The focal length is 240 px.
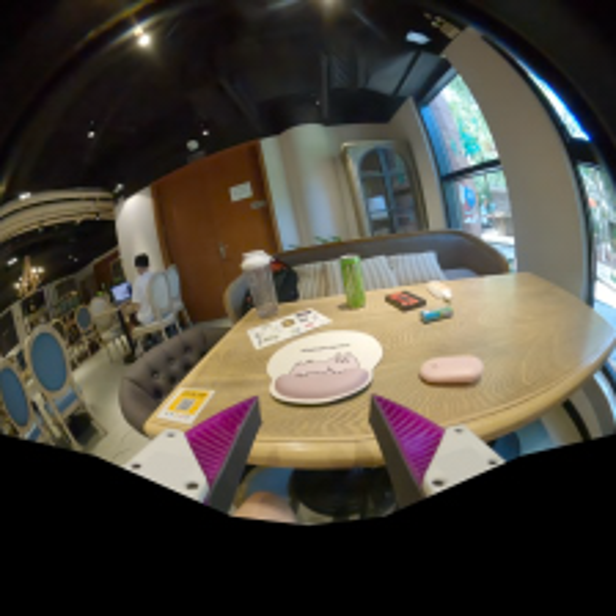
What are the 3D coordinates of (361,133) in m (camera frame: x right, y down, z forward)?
(0.716, -2.341, 2.545)

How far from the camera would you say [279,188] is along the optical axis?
2891 millimetres

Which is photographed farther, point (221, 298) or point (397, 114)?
point (221, 298)

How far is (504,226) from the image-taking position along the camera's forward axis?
133.6 cm

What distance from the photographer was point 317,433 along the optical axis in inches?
11.42

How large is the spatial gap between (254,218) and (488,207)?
2.821 meters

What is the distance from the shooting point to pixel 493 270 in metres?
1.097

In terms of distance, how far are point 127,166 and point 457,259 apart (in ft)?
14.445

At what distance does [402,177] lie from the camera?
2456mm

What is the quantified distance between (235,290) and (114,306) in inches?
84.00

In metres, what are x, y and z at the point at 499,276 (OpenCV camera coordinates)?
(0.718, -0.117, 0.684)

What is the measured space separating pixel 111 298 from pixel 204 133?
2589 mm

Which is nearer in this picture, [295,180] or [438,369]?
[438,369]

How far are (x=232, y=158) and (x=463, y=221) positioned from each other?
10.141 feet

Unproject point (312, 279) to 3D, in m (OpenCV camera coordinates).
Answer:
(0.025, -0.192, 1.626)

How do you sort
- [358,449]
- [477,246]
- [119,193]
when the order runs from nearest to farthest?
1. [358,449]
2. [477,246]
3. [119,193]

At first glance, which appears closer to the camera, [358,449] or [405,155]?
[358,449]

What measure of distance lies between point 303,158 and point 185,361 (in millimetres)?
2856

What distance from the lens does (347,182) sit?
275.9 cm

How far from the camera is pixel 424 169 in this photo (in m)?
2.142

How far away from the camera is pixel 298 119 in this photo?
8.170 feet

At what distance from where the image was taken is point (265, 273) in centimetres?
73.5

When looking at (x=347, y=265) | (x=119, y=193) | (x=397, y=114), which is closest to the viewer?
(x=347, y=265)
